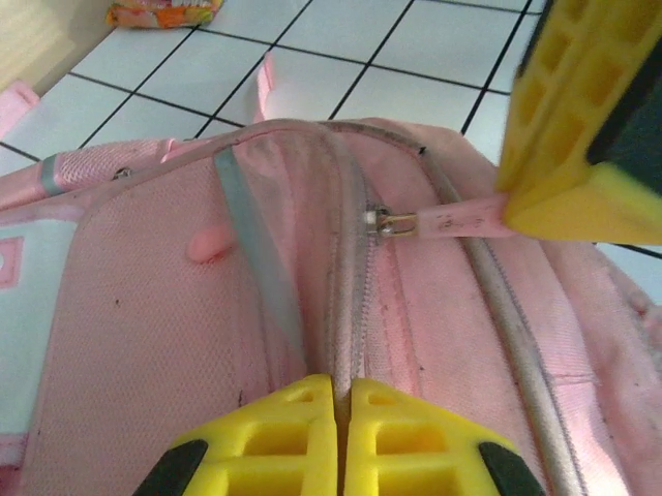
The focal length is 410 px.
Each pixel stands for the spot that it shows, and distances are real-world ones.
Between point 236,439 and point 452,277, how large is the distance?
0.254 ft

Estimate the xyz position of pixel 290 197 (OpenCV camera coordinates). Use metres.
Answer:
(-0.013, -0.018, 0.137)

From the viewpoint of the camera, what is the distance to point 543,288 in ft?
0.39

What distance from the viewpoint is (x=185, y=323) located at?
14.1 centimetres

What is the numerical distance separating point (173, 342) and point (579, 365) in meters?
0.13

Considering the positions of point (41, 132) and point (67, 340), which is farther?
point (41, 132)

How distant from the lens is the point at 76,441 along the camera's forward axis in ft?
0.46

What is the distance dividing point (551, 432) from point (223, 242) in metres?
0.11

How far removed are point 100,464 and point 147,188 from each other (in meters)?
0.10

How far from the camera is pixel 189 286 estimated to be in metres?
0.15

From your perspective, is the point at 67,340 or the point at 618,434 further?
the point at 67,340

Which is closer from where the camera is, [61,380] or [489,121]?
[61,380]

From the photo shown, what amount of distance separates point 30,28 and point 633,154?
0.53m

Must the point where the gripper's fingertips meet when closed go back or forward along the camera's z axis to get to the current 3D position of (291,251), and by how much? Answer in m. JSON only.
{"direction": "forward", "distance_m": 0.036}

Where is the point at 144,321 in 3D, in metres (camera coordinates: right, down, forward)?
(-0.067, 0.026, 0.147)

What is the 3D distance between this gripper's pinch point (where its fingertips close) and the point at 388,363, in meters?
0.02

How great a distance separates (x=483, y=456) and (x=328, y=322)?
0.164ft

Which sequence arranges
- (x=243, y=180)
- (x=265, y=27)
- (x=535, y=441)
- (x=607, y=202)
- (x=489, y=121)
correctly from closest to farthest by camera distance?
(x=607, y=202)
(x=535, y=441)
(x=243, y=180)
(x=489, y=121)
(x=265, y=27)

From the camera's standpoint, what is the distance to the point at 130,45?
16.77 inches

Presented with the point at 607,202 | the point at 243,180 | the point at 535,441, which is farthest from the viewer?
the point at 243,180

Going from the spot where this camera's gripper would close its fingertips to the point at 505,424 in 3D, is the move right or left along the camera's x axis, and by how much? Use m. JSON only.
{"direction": "right", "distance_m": 0.043}

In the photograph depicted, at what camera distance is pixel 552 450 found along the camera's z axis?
0.324 feet

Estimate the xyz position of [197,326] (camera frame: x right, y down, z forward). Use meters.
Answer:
(-0.045, 0.026, 0.139)

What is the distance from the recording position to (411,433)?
0.237ft

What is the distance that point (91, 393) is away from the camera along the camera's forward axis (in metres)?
0.14

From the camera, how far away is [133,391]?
5.43 inches

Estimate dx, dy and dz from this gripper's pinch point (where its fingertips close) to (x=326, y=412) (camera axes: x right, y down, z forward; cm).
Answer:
(-0.2, -0.5, -2.0)
